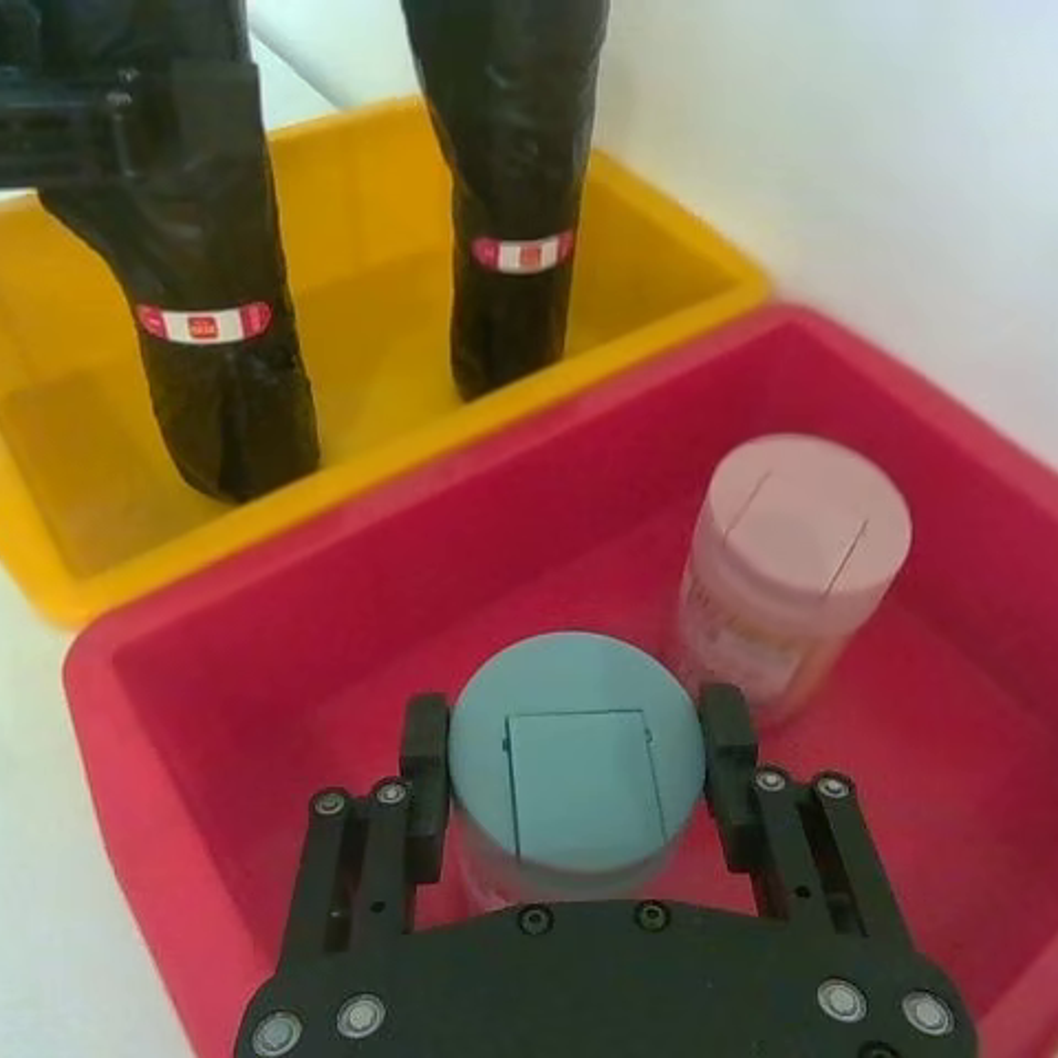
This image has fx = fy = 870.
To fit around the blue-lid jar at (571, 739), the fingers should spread five centimetres.
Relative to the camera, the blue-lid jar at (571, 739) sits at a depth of sixteen centimetres.
